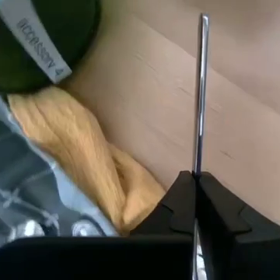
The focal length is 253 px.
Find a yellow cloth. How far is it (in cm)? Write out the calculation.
Location: (81, 148)
Edges: (63, 169), (102, 132)
Apparent size = √((102 - 63)² + (169 - 132)²) = 54 px
Actual size ≈ 3.0 cm
Depth = focal length × actual size / apparent size = 253 × 3.0 / 54 = 14.1 cm
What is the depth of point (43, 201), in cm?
16.2
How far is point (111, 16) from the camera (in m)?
0.15
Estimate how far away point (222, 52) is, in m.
0.14
